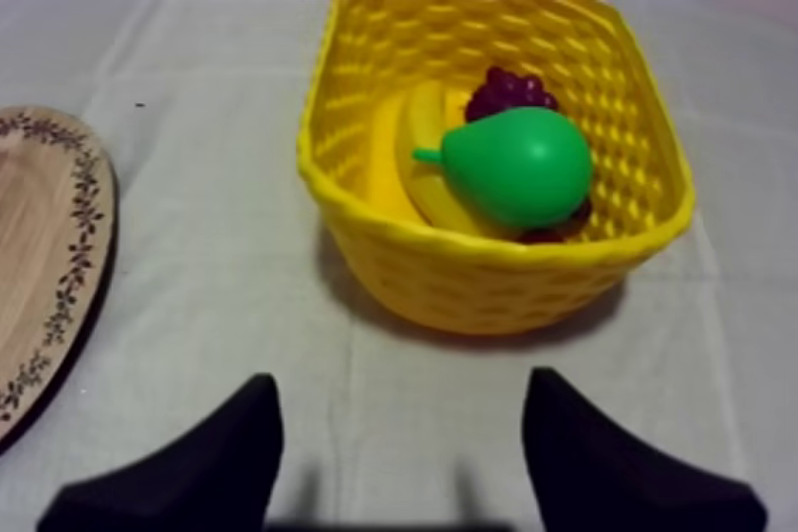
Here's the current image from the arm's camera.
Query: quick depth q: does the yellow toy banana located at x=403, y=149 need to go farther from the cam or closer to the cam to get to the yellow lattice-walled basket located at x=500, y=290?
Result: closer
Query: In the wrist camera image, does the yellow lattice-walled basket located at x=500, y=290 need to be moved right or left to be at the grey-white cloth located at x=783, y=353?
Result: right
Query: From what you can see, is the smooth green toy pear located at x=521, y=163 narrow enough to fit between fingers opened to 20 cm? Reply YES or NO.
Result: YES
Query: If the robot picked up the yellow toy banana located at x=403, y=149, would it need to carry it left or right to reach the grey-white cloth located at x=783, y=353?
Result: right
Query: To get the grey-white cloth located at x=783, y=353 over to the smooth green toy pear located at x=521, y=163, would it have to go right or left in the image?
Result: left
